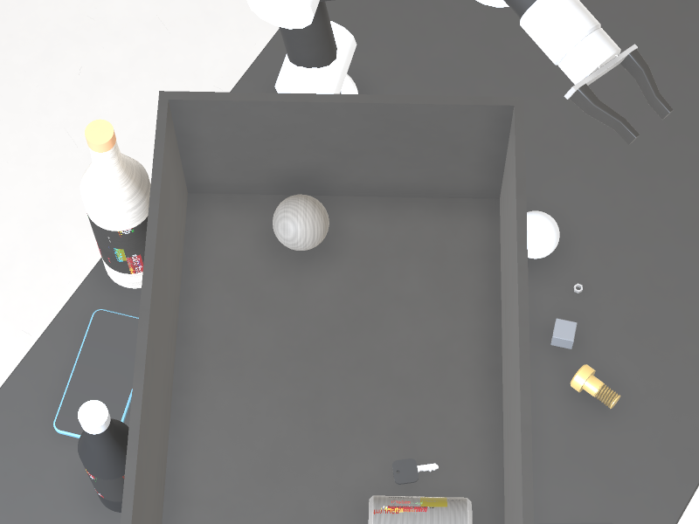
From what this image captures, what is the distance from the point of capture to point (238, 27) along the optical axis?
2.87 meters

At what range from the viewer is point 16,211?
2710 millimetres

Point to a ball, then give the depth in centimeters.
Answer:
(541, 234), 190.1 centimeters

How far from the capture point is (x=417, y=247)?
6.403ft

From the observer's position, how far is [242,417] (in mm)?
1860

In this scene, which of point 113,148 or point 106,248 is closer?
point 113,148

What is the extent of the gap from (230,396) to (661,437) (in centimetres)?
49.2

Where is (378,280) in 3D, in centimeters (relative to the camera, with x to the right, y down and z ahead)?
(3.5, 2.2, 193.3)

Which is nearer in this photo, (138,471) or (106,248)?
(138,471)

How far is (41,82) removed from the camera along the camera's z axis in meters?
2.82

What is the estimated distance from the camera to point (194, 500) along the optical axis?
1818 mm

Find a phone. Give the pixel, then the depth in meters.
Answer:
(100, 370), 1.881 meters

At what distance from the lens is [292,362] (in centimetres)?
188.8

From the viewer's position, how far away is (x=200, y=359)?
6.206 feet

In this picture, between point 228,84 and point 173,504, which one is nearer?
point 173,504

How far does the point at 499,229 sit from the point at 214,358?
375 mm

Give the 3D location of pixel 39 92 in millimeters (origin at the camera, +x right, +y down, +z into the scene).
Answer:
(-533, -292, 2811)

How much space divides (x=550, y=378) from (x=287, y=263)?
33.8 cm

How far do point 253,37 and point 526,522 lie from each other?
1.47 metres
